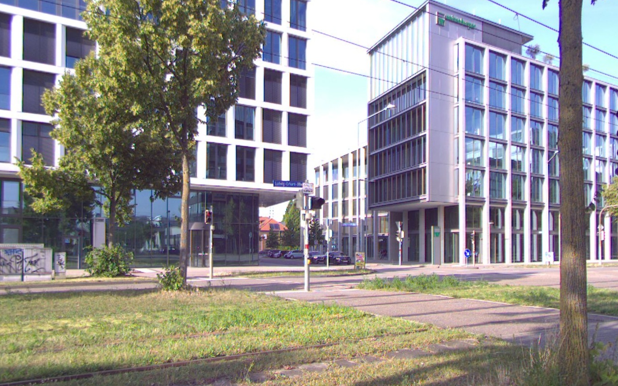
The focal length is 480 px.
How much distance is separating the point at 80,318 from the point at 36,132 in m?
29.1

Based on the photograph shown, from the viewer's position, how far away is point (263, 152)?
42315 millimetres

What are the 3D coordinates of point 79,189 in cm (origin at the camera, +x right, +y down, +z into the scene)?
(-1016, -17, 2072)

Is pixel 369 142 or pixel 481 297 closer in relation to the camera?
pixel 481 297

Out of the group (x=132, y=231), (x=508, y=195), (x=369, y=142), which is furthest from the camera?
(x=369, y=142)

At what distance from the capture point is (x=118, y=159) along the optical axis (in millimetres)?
20676

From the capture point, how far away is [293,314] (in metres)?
8.73

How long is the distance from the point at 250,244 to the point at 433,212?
2951cm

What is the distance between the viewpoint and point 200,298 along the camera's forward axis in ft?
38.3

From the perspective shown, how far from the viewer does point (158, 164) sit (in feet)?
79.2

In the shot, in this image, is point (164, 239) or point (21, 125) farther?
point (164, 239)

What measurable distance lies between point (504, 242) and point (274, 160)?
32789 millimetres

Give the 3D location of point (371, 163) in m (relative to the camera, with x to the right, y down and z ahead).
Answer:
(8.41, -3.77, 66.82)

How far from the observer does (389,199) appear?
202 ft

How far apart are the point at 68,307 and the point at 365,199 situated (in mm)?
58931

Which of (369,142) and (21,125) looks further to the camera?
(369,142)

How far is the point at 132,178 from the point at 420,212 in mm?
45322

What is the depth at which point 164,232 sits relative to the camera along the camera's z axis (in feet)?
127

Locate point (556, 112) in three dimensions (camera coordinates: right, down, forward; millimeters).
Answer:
(2172, -670, 4477)

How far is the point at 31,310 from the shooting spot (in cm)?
942

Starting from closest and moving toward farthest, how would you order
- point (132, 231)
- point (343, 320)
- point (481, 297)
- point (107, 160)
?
point (343, 320) < point (481, 297) < point (107, 160) < point (132, 231)

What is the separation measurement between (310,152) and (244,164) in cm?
674

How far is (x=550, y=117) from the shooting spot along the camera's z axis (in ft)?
15.4
